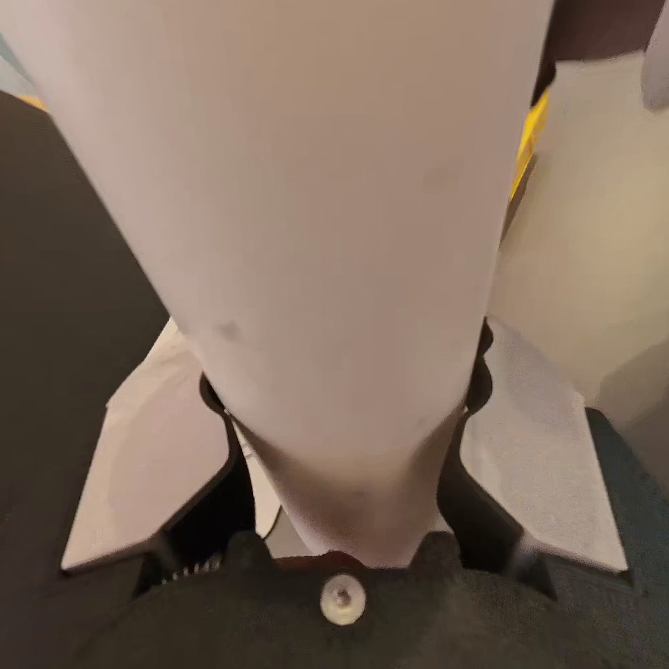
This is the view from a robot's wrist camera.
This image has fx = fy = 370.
How much farther from the viewer is the surface at column 647, row 352 than the surface at column 133, row 450? Report lengths in centimeters.

The surface at column 647, row 352 is 21.3 cm farther back.

Camera-to-surface at column 243, row 633 range? Report lengths in centimeters.

Its depth is about 4.5 cm.

How much further from the lens than the surface at column 368, row 130 is the surface at column 399, row 395? Report lengths in centimeters.

3.1 cm farther.

